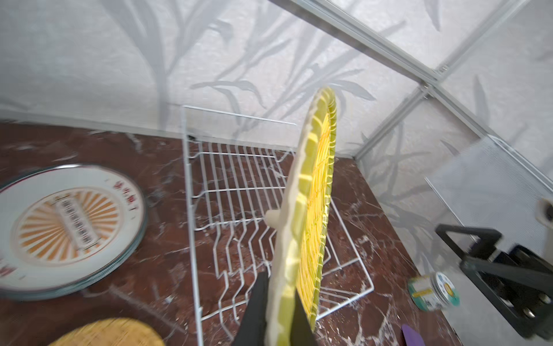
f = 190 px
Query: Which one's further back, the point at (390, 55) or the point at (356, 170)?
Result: the point at (356, 170)
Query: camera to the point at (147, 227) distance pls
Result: about 377 millimetres
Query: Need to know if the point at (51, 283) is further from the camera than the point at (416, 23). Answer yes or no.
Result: no
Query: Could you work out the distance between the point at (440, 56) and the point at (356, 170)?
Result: about 448 millimetres
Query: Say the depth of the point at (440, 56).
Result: about 633 millimetres
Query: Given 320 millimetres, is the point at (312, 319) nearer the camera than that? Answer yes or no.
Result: yes
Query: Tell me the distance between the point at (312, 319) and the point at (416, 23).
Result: about 705 millimetres
